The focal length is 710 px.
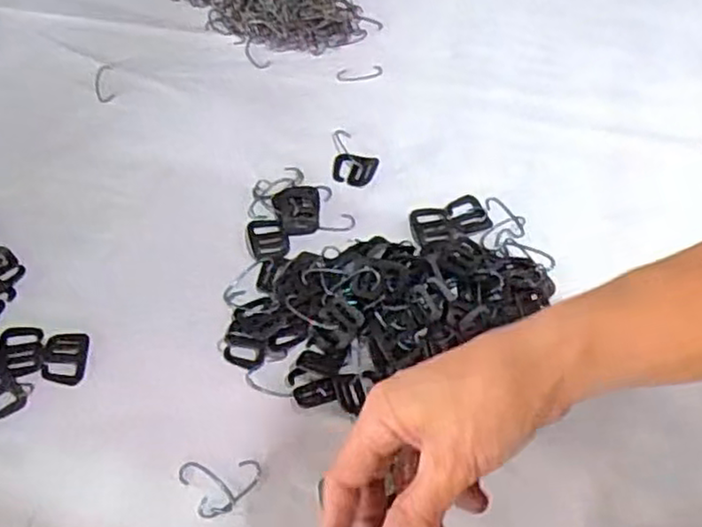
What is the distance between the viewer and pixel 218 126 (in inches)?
20.83

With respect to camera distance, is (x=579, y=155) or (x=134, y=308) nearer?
(x=134, y=308)

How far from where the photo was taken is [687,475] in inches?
15.74

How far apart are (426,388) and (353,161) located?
10.25 inches

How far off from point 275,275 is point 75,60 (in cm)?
25.5

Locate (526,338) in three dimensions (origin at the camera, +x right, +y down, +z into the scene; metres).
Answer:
(0.069, 0.030, 0.280)

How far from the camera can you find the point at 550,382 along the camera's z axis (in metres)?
0.275

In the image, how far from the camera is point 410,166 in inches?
20.33

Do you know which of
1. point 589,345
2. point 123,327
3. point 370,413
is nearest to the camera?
point 589,345

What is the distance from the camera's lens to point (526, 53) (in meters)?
0.588

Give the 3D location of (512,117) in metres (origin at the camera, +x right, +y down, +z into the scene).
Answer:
(0.125, -0.113, 0.548)

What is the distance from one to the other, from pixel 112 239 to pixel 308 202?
0.133m

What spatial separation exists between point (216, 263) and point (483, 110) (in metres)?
0.239

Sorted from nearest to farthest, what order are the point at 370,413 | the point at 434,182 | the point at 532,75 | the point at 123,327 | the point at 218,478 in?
the point at 370,413, the point at 218,478, the point at 123,327, the point at 434,182, the point at 532,75

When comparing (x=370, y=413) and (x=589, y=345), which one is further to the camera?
(x=370, y=413)

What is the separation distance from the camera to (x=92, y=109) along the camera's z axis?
0.531 meters

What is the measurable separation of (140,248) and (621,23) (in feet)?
1.474

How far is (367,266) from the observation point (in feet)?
1.434

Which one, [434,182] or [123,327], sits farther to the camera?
[434,182]

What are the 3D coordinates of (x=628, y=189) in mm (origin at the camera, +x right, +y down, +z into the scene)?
(201, -54, 513)

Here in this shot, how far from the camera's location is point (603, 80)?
1.896 ft

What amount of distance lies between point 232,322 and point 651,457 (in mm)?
258

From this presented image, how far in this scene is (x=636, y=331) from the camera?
27.2 centimetres
